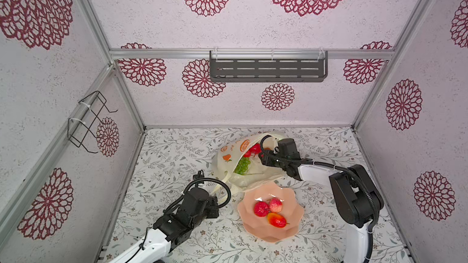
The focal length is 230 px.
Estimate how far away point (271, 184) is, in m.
0.943
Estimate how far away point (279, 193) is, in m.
0.945
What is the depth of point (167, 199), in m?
0.965
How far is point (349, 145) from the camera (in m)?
1.162
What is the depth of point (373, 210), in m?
0.491
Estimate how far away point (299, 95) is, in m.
1.140
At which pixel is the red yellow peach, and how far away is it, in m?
(276, 205), 0.885 m
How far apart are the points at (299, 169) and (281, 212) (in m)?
0.253
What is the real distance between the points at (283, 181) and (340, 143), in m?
0.394
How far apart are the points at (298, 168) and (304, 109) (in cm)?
56.0
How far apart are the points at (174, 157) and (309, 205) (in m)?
0.663
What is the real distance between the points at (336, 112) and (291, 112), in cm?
24.6
